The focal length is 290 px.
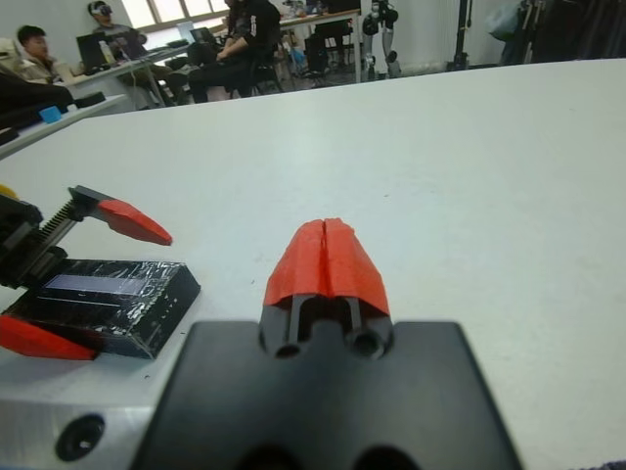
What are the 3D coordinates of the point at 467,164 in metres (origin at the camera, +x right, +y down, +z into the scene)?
(0.134, -0.082, 0.270)

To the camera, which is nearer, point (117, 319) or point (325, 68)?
point (117, 319)

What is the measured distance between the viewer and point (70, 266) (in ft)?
0.645

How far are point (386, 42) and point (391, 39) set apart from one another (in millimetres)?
43

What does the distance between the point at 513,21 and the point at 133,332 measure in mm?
3332

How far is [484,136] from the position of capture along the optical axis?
31.0 centimetres

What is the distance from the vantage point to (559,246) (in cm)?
17.6

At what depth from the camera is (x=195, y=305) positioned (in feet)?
0.625

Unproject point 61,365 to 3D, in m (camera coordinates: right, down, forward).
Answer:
(-0.156, 0.067, 0.171)

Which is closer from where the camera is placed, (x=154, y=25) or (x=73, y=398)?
(x=73, y=398)

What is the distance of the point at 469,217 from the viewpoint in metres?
0.212

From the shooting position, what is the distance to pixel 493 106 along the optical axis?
1.227 ft

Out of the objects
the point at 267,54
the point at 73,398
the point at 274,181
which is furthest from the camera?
the point at 267,54

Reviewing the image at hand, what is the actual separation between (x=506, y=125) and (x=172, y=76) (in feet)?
9.742

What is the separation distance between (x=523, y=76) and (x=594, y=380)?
51.3 centimetres

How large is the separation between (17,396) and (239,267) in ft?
0.470

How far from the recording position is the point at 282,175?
316mm

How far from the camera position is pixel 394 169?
0.286 meters

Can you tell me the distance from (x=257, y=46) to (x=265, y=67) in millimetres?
166

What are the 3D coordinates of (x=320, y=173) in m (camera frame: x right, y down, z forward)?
(-0.002, -0.084, 0.306)

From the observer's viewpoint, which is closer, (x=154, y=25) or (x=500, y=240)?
(x=500, y=240)

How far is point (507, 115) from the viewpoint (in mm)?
347

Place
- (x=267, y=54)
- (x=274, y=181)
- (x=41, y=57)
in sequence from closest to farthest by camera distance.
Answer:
(x=274, y=181), (x=41, y=57), (x=267, y=54)
